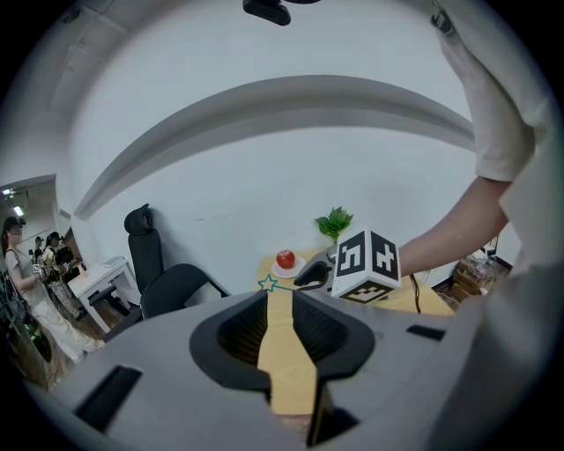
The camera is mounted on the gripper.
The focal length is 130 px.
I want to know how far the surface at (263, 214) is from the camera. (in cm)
64.8
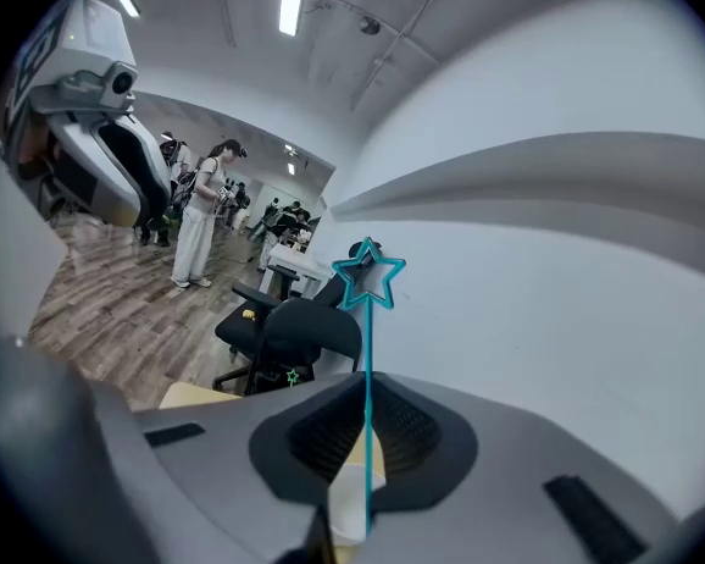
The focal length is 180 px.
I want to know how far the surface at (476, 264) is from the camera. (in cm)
48.8
